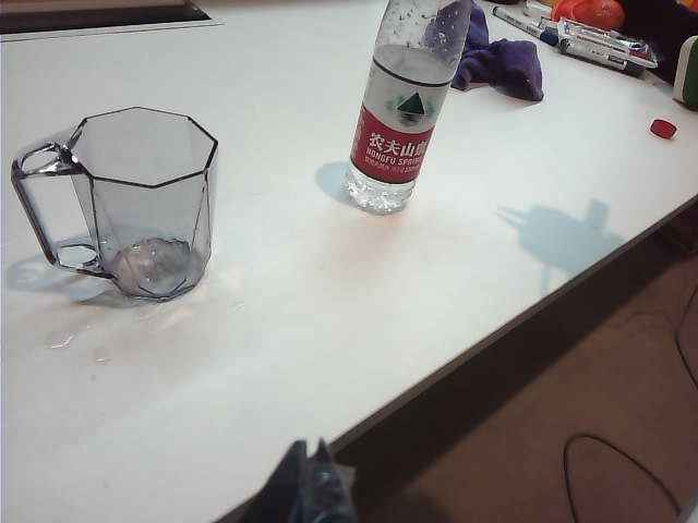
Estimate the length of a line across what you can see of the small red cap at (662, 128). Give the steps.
Actual size ≈ 3.6 cm
Edges: (650, 123), (675, 133)
Size in pixels = √((675 − 650)² + (133 − 123)²) = 27 px
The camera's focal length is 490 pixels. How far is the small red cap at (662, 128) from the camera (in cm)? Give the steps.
Depth = focal length × actual size / size in pixels = 490 × 3.6 / 27 = 65.3 cm
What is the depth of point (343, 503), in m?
0.079
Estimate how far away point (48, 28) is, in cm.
56.8
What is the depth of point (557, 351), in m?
1.333
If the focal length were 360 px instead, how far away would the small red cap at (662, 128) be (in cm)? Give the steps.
Depth = focal length × actual size / size in pixels = 360 × 3.6 / 27 = 48.0 cm
